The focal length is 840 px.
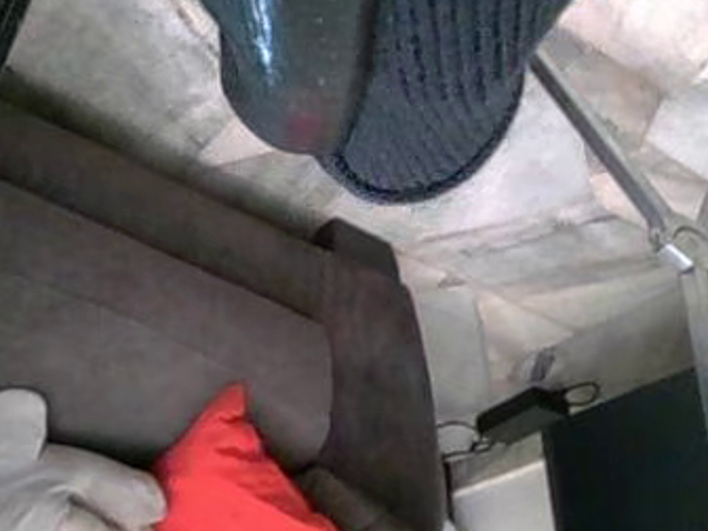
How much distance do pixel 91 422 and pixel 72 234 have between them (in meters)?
0.207

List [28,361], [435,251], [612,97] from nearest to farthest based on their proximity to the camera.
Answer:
[28,361]
[612,97]
[435,251]

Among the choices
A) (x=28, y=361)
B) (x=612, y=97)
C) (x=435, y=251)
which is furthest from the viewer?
(x=435, y=251)

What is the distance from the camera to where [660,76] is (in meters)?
1.067

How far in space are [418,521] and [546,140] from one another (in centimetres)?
54.3

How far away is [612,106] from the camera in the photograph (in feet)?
3.641

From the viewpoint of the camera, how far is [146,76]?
1075 mm

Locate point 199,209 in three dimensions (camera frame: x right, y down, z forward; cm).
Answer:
(-20.5, -7.6, 111.3)

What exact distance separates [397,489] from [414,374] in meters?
0.188

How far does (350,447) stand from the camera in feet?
3.520

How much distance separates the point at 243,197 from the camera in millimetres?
1283

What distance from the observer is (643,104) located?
1.107 meters

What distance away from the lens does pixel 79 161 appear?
1.020m

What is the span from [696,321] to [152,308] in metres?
0.574

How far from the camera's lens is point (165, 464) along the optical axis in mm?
947

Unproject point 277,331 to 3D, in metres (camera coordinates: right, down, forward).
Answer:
(-0.095, 0.081, 1.057)

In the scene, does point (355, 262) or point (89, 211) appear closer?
point (89, 211)

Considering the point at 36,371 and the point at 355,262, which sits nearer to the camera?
the point at 36,371

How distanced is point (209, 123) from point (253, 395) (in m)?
0.390

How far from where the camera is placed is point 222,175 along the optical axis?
124.0 cm

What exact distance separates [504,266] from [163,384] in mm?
695

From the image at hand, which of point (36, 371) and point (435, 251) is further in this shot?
point (435, 251)

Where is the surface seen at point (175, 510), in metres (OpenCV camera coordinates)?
(-0.196, 0.270, 0.940)
